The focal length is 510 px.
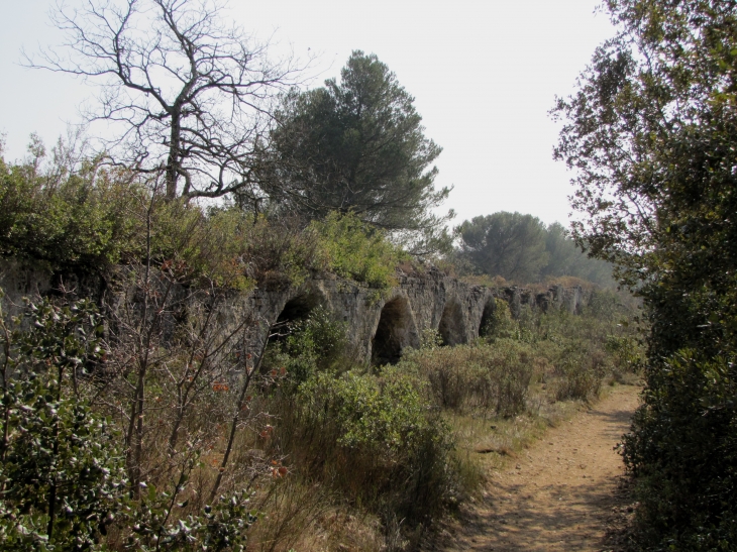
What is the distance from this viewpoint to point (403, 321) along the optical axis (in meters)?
13.0

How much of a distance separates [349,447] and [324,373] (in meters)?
1.16

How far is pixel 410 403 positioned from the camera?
5457 millimetres

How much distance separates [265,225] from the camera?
8344 mm

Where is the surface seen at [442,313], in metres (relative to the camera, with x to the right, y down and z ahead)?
(2.23, 1.12, 15.19)

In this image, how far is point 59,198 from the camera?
4.62 m

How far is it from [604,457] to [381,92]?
13443 millimetres

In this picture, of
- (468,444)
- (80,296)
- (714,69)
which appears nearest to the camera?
(714,69)

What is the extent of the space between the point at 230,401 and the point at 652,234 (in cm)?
525

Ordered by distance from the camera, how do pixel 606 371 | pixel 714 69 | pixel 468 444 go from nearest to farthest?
pixel 714 69
pixel 468 444
pixel 606 371

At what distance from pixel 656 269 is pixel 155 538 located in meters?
4.73

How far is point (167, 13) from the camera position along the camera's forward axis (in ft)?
32.7

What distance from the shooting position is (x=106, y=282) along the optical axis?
5.03 meters

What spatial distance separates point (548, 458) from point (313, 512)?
4996 millimetres

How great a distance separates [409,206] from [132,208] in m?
12.1

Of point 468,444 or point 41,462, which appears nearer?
point 41,462

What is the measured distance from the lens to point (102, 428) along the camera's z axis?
202 cm

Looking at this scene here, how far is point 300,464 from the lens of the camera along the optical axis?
4477mm

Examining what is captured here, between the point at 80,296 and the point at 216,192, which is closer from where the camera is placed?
the point at 80,296

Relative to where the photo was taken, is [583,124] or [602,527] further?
[583,124]

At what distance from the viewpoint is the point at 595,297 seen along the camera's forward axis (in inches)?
1187

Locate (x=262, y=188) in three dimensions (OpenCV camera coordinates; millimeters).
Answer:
(-2280, -1898, 10922)

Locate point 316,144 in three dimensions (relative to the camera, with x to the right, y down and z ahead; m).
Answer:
(-1.59, -4.02, 15.49)
